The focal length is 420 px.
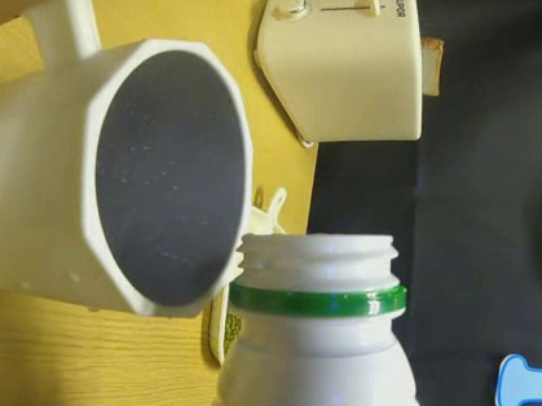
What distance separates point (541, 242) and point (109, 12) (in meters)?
0.70

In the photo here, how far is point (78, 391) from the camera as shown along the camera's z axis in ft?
0.62

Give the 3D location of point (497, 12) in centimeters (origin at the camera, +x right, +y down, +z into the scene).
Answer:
(49.1, -53.9, 79.2)

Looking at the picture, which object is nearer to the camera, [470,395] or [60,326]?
[60,326]

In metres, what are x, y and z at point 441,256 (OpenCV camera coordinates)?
(0.278, 0.095, 0.648)

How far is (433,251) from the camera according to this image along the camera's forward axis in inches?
25.76

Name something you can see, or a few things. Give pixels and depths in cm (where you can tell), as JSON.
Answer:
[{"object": "cream toaster", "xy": [343, 62], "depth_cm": 37.8}, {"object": "white cup", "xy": [79, 175]}]

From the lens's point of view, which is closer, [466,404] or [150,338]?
[150,338]

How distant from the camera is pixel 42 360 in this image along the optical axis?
171mm

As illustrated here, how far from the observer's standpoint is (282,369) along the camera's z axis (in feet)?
0.26

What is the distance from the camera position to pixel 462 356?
1.913 feet

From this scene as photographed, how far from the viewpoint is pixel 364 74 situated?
1.266 ft

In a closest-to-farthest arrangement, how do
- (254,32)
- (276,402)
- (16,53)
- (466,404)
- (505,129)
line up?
(276,402), (16,53), (254,32), (466,404), (505,129)

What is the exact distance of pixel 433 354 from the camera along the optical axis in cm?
59.7

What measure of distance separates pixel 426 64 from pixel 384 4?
0.09m

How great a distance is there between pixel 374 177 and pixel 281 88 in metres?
0.36

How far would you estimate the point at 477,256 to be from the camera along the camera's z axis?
63.1 cm

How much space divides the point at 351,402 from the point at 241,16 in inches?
15.97
